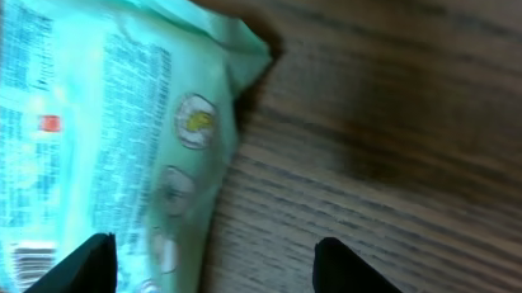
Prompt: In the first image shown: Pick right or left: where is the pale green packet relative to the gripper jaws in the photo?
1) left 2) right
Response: 1)

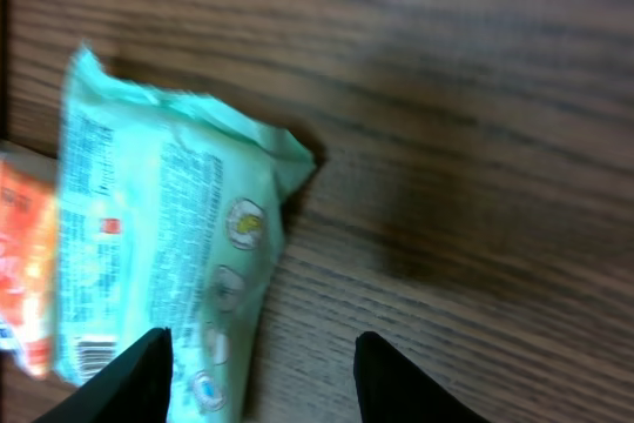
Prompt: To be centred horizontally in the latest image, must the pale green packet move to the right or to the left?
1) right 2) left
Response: 1)

